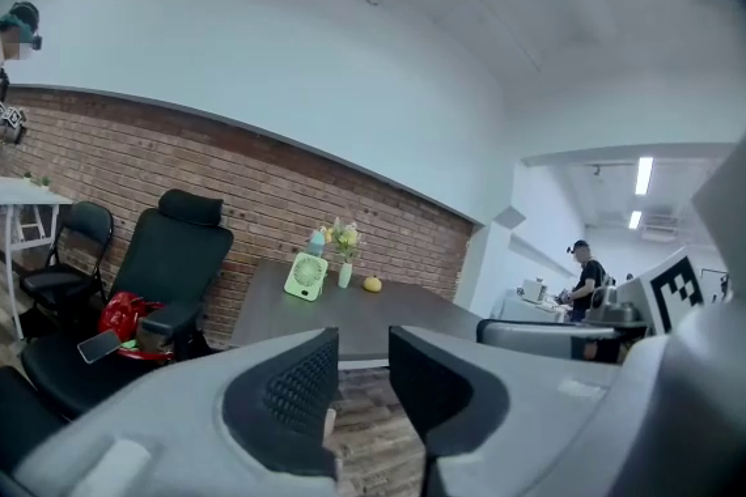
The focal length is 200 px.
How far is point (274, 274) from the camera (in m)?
0.868
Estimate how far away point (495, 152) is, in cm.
173.4
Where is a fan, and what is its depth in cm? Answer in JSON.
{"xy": [308, 275], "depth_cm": 73.6}
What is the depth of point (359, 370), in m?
1.366
